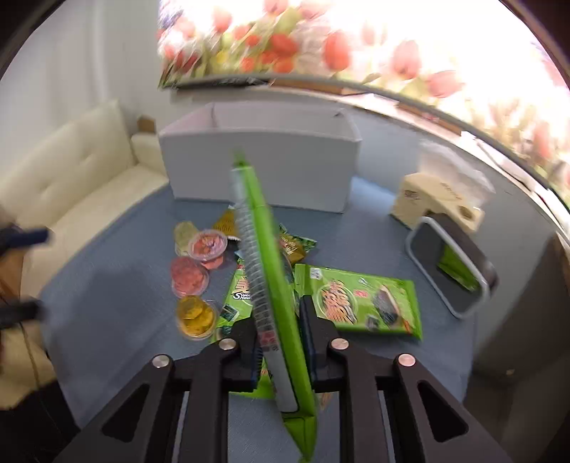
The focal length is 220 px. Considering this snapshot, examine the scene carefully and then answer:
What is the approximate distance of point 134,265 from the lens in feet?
0.81

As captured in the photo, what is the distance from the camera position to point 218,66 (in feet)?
1.47

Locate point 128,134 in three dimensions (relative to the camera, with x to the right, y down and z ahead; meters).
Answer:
(-0.905, -0.663, 0.935)

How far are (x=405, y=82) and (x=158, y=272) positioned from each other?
51.6 cm

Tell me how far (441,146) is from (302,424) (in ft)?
1.12

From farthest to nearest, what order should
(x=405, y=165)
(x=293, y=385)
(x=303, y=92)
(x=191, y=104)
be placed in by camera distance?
(x=191, y=104) → (x=303, y=92) → (x=405, y=165) → (x=293, y=385)

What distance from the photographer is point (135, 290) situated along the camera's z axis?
0.727ft

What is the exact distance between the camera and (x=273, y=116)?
402 millimetres

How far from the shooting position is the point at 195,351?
181 mm

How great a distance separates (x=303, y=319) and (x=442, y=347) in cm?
20.9

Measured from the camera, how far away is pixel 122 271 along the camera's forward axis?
23.8 cm

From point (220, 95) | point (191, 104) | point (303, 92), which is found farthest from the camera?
point (191, 104)

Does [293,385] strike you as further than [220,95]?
No

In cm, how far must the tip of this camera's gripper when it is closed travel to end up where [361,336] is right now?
11.7

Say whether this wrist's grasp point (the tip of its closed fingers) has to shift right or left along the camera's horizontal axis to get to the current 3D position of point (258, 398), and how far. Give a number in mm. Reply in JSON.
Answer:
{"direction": "left", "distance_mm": 21}

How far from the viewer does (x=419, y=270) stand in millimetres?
252

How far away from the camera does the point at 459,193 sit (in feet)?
0.77

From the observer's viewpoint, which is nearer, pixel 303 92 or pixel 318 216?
pixel 318 216

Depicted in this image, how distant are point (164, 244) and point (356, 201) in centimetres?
30.9

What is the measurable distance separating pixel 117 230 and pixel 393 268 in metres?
0.42

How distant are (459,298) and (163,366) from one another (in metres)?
0.30

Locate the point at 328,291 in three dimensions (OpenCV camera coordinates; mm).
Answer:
(46, 45, 209)

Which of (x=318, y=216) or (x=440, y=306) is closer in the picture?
(x=440, y=306)

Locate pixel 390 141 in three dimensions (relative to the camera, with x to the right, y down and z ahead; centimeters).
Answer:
(24.2, -23.2, 40.1)

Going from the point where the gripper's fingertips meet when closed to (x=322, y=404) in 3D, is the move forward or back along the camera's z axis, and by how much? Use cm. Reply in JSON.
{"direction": "forward", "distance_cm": 2.3}

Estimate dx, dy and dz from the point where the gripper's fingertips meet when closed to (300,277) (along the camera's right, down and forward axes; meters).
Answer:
(0.019, -0.004, 0.095)

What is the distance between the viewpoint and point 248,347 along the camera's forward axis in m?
0.08
